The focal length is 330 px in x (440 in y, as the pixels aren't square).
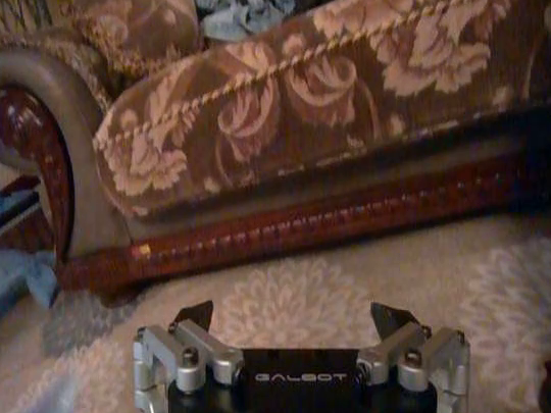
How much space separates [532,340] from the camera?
24.07 inches

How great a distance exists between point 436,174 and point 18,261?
134.4 centimetres

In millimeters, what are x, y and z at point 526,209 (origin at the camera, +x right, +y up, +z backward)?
(639, -6, -845)

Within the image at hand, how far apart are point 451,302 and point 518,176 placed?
0.27m

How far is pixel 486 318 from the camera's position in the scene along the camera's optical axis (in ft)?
2.19

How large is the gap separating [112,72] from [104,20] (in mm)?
93

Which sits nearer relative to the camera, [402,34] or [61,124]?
[402,34]

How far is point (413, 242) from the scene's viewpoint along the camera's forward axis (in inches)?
34.66

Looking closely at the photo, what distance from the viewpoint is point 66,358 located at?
931 millimetres

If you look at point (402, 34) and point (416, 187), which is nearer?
point (402, 34)

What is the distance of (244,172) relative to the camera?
709mm

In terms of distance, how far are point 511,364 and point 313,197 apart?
460 millimetres

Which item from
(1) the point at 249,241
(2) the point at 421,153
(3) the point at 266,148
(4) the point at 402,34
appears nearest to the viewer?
(4) the point at 402,34

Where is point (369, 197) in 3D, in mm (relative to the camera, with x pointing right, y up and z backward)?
(227, 17, -800)

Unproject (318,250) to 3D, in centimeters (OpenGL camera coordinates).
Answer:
(12.5, -9.5, -96.1)

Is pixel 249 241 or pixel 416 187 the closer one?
pixel 416 187

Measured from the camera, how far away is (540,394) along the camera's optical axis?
531mm

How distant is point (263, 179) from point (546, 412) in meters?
0.56

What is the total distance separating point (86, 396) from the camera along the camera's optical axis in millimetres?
811

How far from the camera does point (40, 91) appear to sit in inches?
30.61

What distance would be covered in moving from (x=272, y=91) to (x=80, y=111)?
0.49 meters

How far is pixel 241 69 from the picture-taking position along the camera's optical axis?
0.67 metres

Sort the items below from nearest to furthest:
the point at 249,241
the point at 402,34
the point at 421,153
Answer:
the point at 402,34 → the point at 421,153 → the point at 249,241
